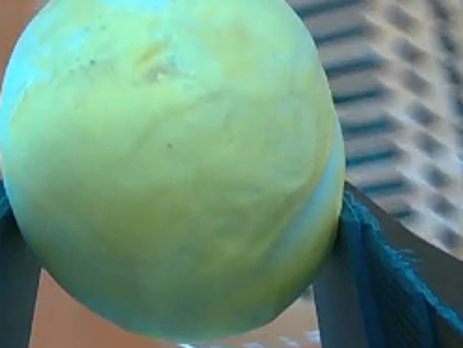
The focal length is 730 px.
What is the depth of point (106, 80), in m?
0.103
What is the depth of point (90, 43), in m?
0.106
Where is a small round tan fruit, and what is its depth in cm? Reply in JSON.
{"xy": [173, 151], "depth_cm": 10.1}
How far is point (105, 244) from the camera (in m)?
0.105
